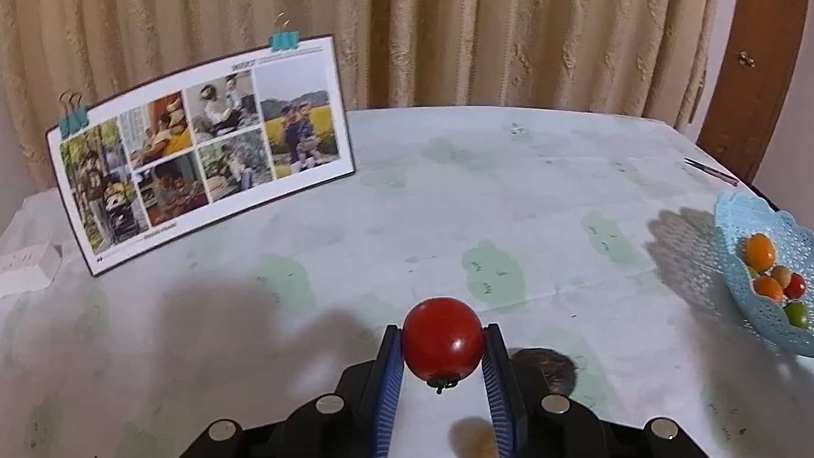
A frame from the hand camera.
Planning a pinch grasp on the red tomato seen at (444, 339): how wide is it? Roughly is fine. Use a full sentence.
The breadth of the red tomato seen at (444, 339) is about 0.03 metres.
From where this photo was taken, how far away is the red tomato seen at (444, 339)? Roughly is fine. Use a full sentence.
The red tomato seen at (444, 339) sits 0.11 metres from the camera.
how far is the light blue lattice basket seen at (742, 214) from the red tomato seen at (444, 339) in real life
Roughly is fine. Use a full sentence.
The 3D distance between the red tomato seen at (444, 339) and the light blue lattice basket seen at (742, 214) comes to 0.38 metres.
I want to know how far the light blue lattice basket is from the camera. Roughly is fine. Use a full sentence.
The light blue lattice basket appears at a camera distance of 0.29 metres.
